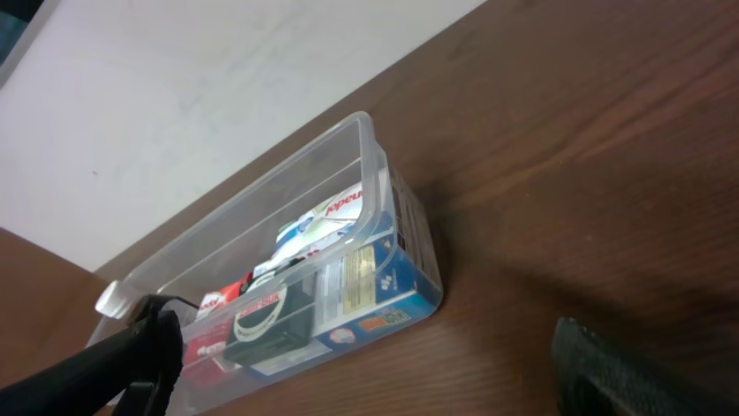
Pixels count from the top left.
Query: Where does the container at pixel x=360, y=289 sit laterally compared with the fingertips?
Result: left 0.5 centimetres
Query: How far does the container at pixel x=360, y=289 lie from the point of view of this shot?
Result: 26.1 centimetres
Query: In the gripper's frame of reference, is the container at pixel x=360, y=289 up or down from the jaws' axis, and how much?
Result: down 9.0 centimetres
